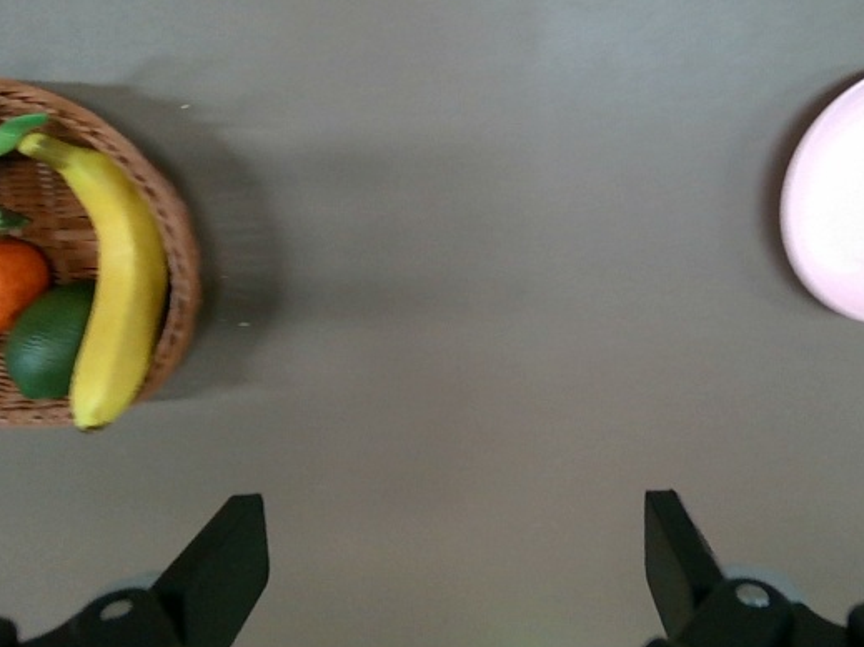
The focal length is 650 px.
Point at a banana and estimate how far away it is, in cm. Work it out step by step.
Pixel: (122, 331)
Endpoints: (81, 146), (131, 399)
Span in pixels = sqrt((131 - 81)**2 + (399 - 146)**2) = 258 px
Physical span ~ 17.3 cm
Distance = focal length * physical span / span in pixels = 650 * 17.3 / 258 = 43.6 cm
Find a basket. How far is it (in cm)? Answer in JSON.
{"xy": [12, 182], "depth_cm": 46.9}
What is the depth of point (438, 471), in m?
0.548
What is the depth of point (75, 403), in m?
0.425
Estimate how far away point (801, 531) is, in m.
0.566
